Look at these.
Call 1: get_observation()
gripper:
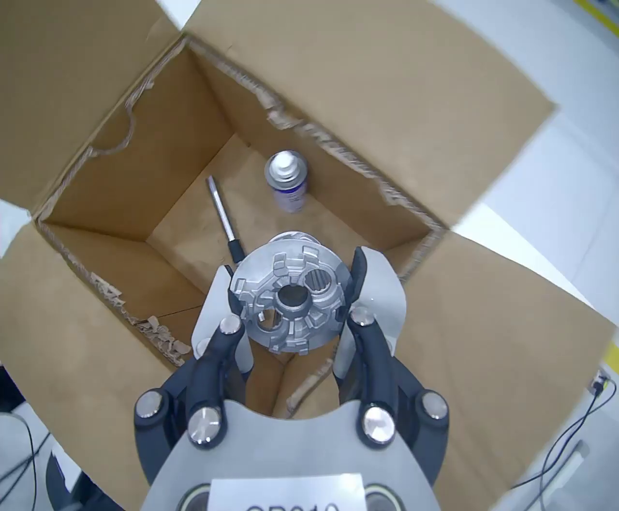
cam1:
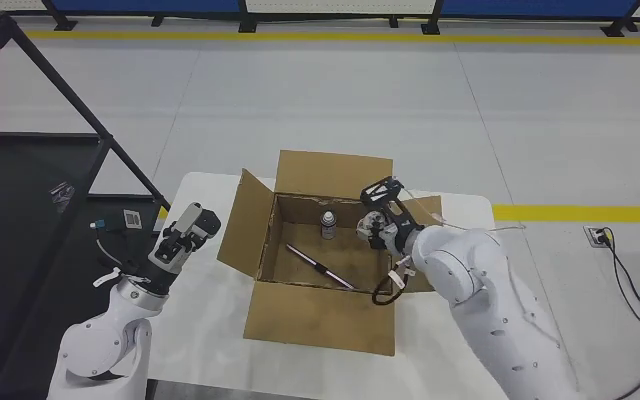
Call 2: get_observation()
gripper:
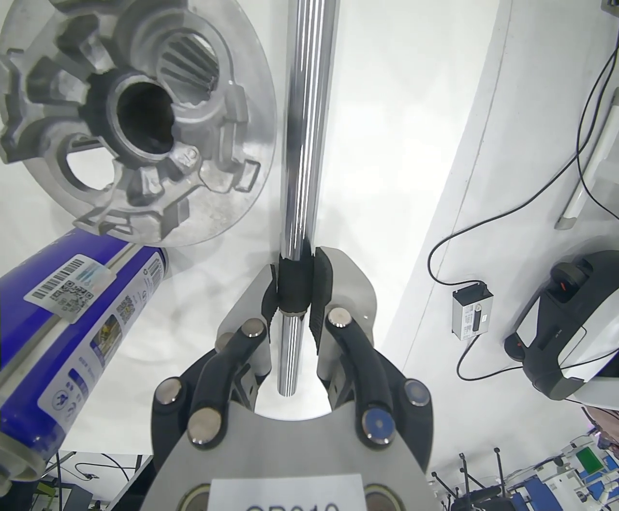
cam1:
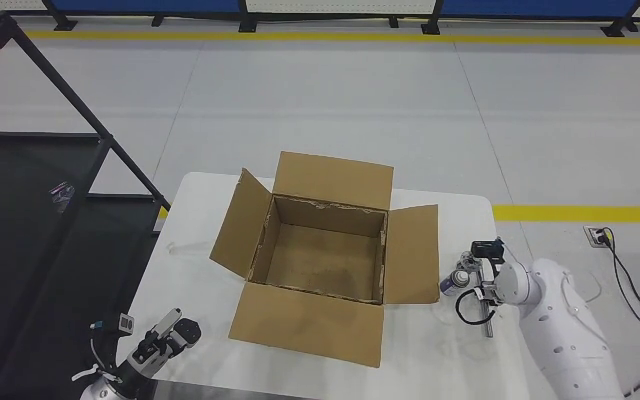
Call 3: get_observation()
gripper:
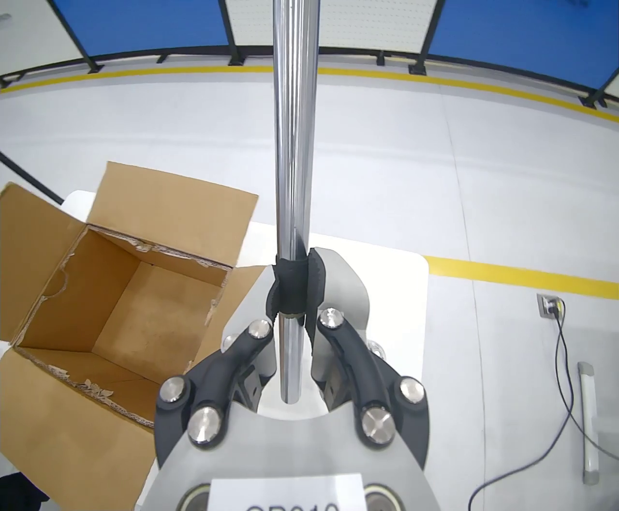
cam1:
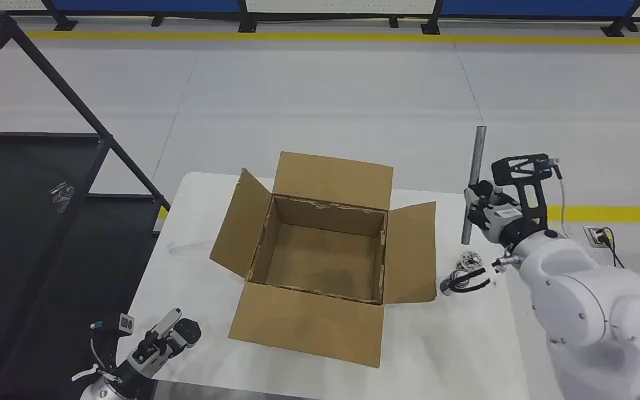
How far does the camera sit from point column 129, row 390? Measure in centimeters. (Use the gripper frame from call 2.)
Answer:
The distance between the lens and point column 129, row 390 is 18.6 centimetres.
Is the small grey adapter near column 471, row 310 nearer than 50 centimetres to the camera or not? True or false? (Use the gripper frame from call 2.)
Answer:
False
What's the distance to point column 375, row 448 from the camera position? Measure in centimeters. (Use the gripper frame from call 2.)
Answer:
Point column 375, row 448 is at a depth of 5.5 centimetres.
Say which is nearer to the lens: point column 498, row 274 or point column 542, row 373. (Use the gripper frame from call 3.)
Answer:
Comparing point column 498, row 274 and point column 542, row 373, the smaller distance from the camera belongs to point column 542, row 373.
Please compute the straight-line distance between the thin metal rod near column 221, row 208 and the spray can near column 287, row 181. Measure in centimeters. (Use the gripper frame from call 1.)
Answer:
The 3D distance between the thin metal rod near column 221, row 208 and the spray can near column 287, row 181 comes to 13.3 centimetres.
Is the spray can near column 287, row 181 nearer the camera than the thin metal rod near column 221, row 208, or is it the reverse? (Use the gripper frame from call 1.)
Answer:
Of the spray can near column 287, row 181 and the thin metal rod near column 221, row 208, nearest the camera position is the spray can.
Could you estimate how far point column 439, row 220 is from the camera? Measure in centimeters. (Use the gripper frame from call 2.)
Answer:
The depth of point column 439, row 220 is 72.2 centimetres.
